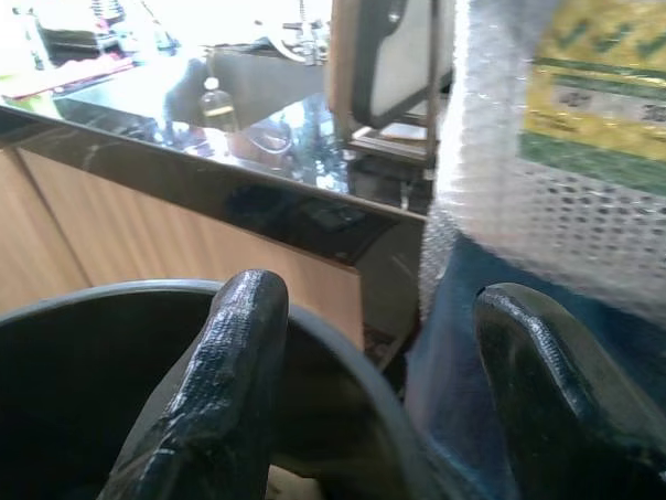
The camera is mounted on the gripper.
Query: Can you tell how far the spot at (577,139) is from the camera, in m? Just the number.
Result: 0.178
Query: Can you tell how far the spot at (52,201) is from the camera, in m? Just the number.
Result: 1.037
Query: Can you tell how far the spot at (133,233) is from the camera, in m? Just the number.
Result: 0.870
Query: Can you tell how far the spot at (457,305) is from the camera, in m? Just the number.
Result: 0.325
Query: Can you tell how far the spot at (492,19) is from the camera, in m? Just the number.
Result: 0.177
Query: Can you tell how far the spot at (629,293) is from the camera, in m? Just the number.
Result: 0.204
